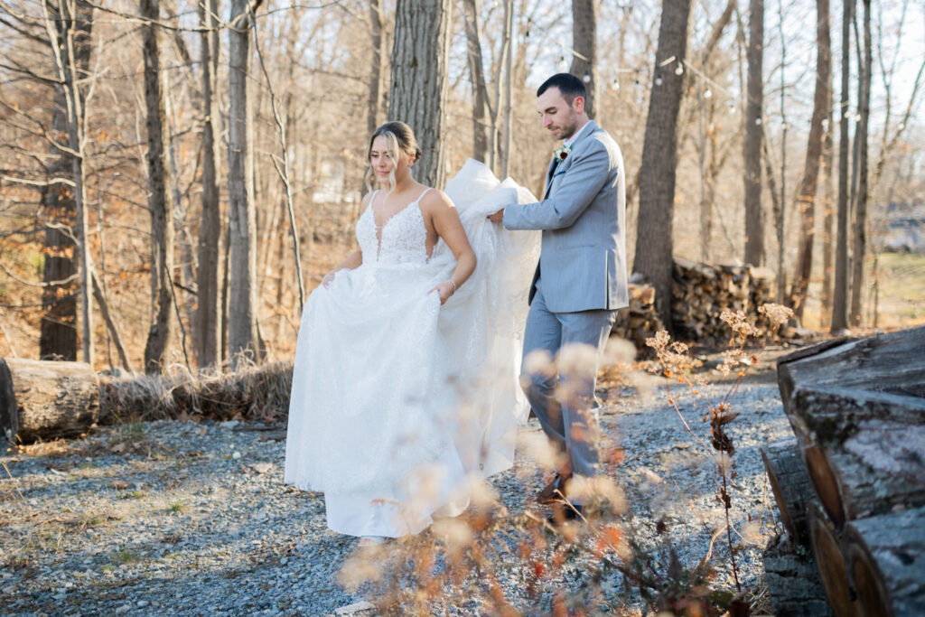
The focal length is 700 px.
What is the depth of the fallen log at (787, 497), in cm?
220.1
